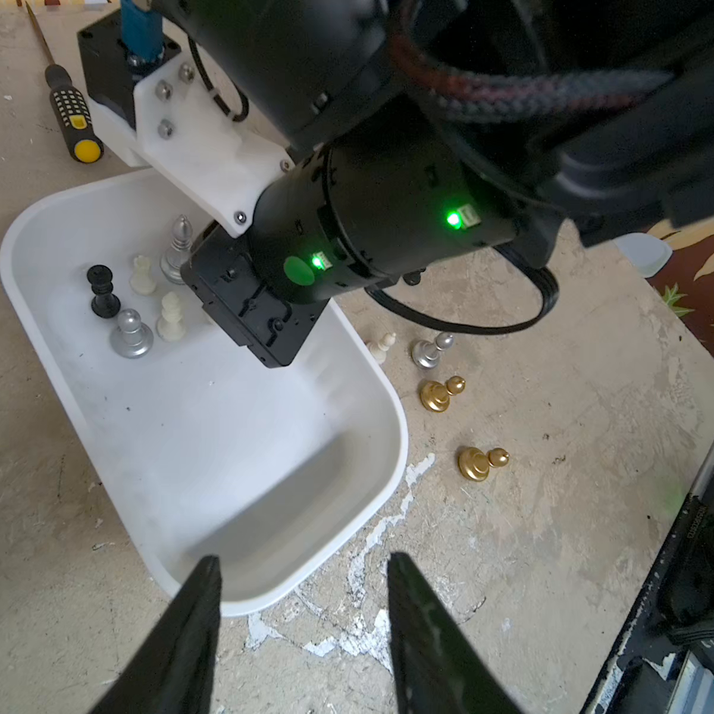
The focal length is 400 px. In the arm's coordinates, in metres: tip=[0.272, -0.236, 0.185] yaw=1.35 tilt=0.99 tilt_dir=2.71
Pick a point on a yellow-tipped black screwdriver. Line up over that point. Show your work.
Yellow-tipped black screwdriver: at (74, 118)
Where the gripper would land: (221, 578)
Offset right in the image ≈ -0.145 m
Offset up in the image ≈ 0.293 m
Image right, in the arm's axes = (cos(yaw), sin(yaw)) = (cos(1.35), sin(1.35)) = (0.219, 0.976)
Image up, in the arm's axes = (-sin(yaw), cos(yaw)) = (-0.976, 0.219)
Move = offset right × image right + offset up × image up = -0.145 × (0.219, 0.976) + 0.293 × (-0.976, 0.219) = (-0.318, -0.077) m
Goal = tip + move = (0.272, -0.236) + (-0.318, -0.077) = (-0.046, -0.313) m
Length of the move = √((-0.318)² + (-0.077)²) = 0.327 m
Lined up already (within 0.02 m)? 0.327 ≥ 0.02, so no
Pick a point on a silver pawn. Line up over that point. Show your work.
Silver pawn: at (131, 334)
Where the gripper would land: (221, 578)
Offset right in the image ≈ -0.074 m
Offset up in the image ≈ 0.135 m
Image right, in the arm's axes = (cos(yaw), sin(yaw)) = (cos(1.35), sin(1.35)) = (0.219, 0.976)
Image up, in the arm's axes = (-sin(yaw), cos(yaw)) = (-0.976, 0.219)
Move = offset right × image right + offset up × image up = -0.074 × (0.219, 0.976) + 0.135 × (-0.976, 0.219) = (-0.148, -0.043) m
Goal = tip + move = (0.272, -0.236) + (-0.148, -0.043) = (0.124, -0.279) m
Length of the move = √((-0.148)² + (-0.043)²) = 0.154 m
Lined up already (within 0.02 m)? 0.154 ≥ 0.02, so no
